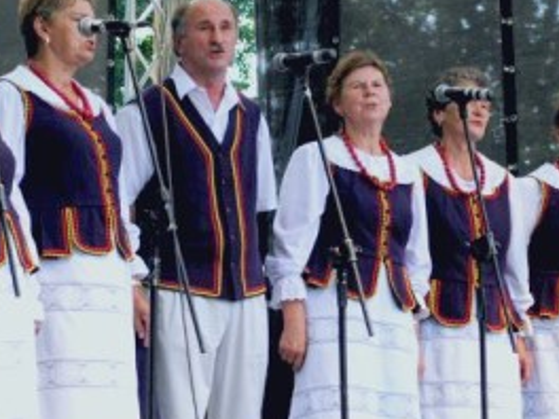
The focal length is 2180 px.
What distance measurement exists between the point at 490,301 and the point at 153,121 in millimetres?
1319

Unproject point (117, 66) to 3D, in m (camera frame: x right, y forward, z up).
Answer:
(-0.73, 9.80, 0.64)

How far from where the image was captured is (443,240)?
6870mm

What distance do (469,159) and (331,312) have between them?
77 centimetres

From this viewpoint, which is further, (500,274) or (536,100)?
(536,100)

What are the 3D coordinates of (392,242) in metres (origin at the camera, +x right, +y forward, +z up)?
(0.35, 6.68, -0.10)

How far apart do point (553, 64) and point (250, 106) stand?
2755 millimetres

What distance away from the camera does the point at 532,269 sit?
23.5 feet

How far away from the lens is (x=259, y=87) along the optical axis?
949cm

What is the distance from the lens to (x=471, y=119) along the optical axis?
692 centimetres

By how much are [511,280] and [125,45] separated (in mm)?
2054

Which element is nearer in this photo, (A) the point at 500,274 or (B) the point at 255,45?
(A) the point at 500,274

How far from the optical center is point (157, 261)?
231 inches

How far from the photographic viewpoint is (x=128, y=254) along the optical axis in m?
5.95

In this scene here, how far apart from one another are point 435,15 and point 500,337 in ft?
8.44

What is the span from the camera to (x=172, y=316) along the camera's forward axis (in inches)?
242

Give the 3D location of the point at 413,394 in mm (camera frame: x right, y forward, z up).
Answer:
(414, 6701, -571)

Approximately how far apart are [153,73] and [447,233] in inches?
91.7

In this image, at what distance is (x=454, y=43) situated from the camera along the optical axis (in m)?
9.12

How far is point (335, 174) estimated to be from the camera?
21.8 ft

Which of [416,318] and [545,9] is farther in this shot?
[545,9]
